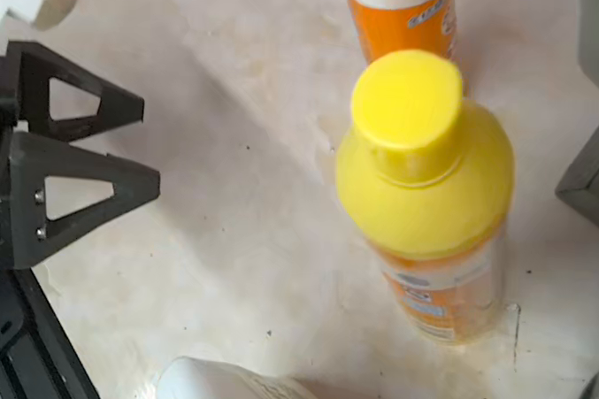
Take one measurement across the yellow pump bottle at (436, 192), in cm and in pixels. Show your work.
Real span ≈ 5.0 cm
Edges: (364, 235), (511, 149)
Apparent span = sqrt((511 - 364)^2 + (235 - 149)^2) = 170 px
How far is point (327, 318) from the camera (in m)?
0.384
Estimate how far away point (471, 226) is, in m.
0.176
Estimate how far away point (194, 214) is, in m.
0.453
